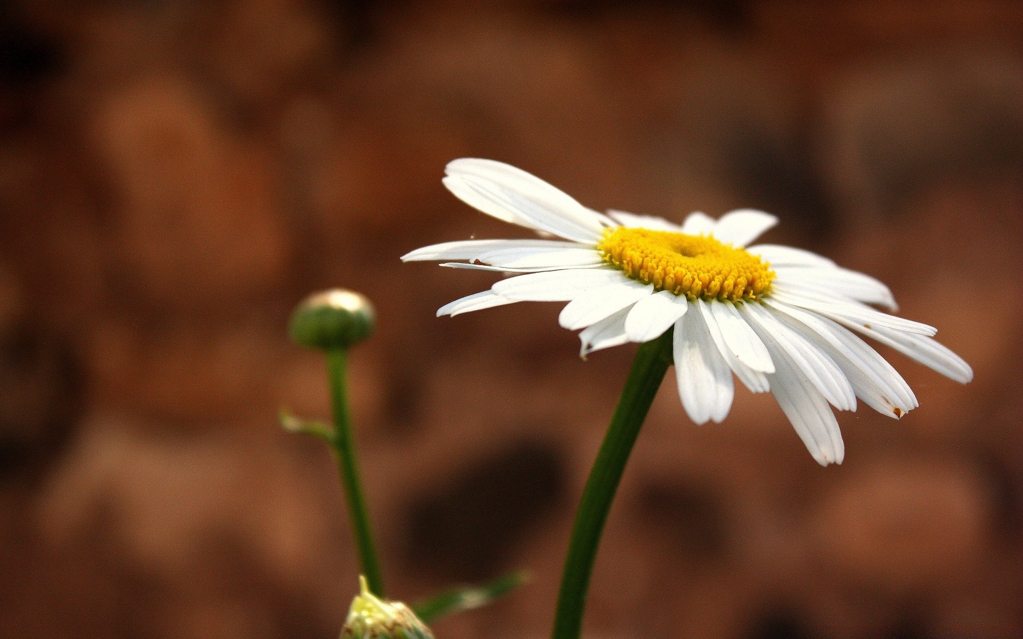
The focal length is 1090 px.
Tell me which of the drooping petal at (481, 247) and the small green leaf at (468, 597) sits nearer to the lens. Reply in plain English.
Answer:
Looks like the drooping petal.
Which sits in front relative to the camera, the white daisy flower at (701, 302) or the daisy stem at (351, 469)? Reply in plain English.
Answer:
the white daisy flower
Hey, how wide's the small green leaf at (468, 597)? Reply in plain English.
Answer:
I'd estimate 0.003 m.
how long is the white daisy flower at (701, 302)
Reply in plain English.
Answer:
Maybe 0.062 m.
